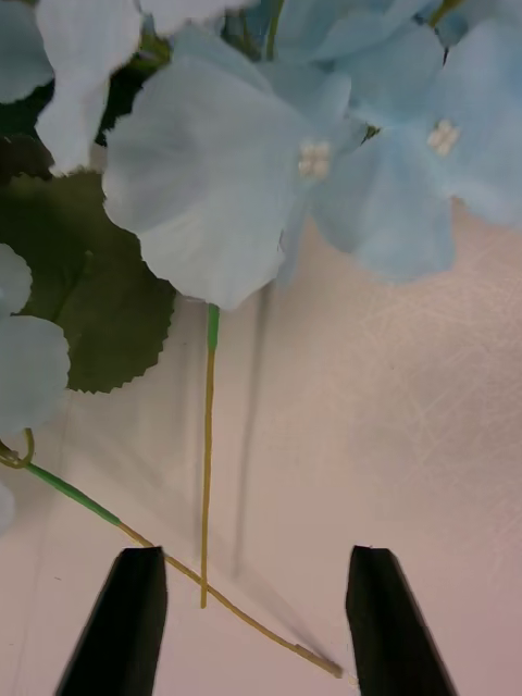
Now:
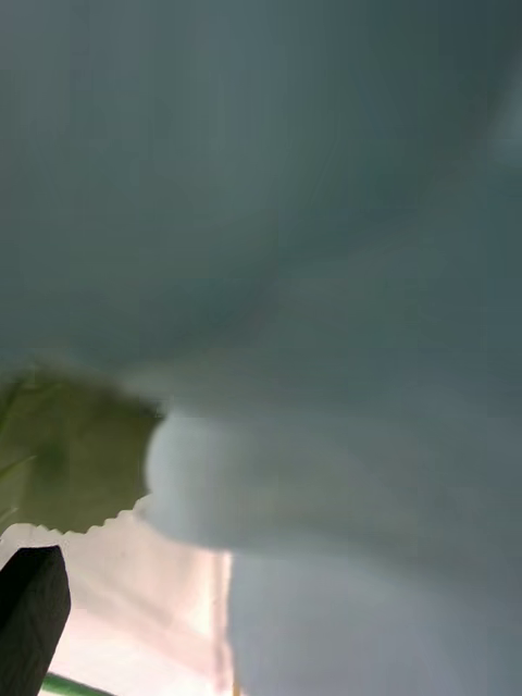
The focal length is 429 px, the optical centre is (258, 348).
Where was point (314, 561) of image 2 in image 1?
[268, 432]
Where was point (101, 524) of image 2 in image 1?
[120, 389]
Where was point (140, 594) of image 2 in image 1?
[142, 457]
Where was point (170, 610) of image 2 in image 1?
[162, 474]
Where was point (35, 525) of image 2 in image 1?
[74, 390]
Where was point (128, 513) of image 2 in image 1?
[139, 383]
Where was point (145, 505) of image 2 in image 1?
[151, 376]
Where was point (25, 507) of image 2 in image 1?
[70, 374]
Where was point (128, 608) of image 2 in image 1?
[132, 471]
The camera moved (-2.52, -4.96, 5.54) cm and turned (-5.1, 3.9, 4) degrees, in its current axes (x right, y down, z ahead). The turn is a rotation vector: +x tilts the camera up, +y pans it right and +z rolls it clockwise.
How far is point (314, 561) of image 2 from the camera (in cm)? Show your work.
Match in image 1: (268, 432)
Lens distortion: small
Corrected for the turn = (268, 432) rotated by (5.1, -3.9, -4) degrees = (243, 393)
Shift in y = 393 - 561 = -168 px
Pixels from centre = 393 - 348 = 45 px
Depth = (focal length × move down - pixels from centre × move ahead) / shift = (429 × (-4.96) - 45 × 5.54) / (-168) = (-2127.84 - 249.3) / (-168) = -2377.14 / (-168) = 14.1 cm
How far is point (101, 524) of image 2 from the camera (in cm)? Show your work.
Match in image 1: (120, 389)
Lens distortion: small
Corrected for the turn = (120, 389) rotated by (5.1, -3.9, -4) degrees = (90, 362)
Shift in y = 362 - 524 = -162 px
Pixels from centre = 362 - 348 = 14 px
Depth = (focal length × move down - pixels from centre × move ahead) / shift = (429 × (-4.96) - 14 × 5.54) / (-162) = (-2127.84 - 77.56) / (-162) = -2205.4 / (-162) = 13.6 cm
